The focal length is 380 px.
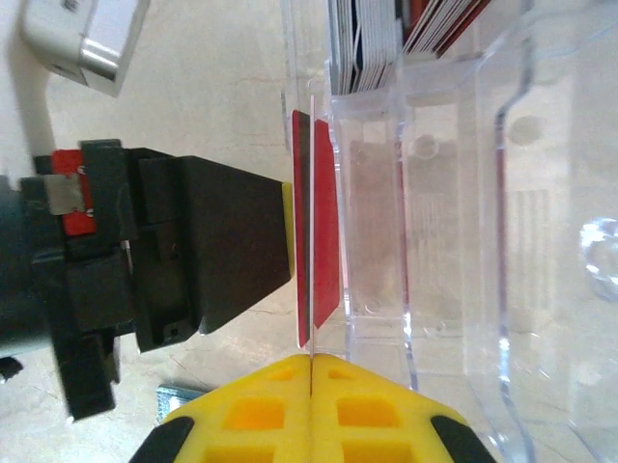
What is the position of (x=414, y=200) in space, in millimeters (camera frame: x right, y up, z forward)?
(50, 15, 171)

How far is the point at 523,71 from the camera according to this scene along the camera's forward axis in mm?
150

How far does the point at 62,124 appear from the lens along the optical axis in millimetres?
234

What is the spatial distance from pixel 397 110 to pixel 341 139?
0.03m

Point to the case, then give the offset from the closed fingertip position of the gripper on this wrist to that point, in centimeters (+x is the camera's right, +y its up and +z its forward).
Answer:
(454, 242), offset (6.5, 3.1, 7.6)

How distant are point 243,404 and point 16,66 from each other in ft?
0.34

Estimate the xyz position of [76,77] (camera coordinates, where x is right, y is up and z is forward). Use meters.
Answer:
(-0.071, 0.049, 0.117)

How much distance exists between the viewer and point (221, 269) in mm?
124

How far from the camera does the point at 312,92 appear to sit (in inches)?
7.06

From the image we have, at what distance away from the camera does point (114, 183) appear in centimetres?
8.8

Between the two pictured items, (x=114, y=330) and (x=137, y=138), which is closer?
(x=114, y=330)

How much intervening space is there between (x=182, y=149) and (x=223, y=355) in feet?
0.39

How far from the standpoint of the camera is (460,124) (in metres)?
0.16

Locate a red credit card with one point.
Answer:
(327, 232)

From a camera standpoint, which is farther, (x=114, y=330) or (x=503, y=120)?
(x=503, y=120)

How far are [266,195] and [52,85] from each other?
192 millimetres

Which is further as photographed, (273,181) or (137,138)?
(137,138)

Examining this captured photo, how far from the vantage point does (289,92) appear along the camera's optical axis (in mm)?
183

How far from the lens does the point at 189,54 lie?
0.650 ft
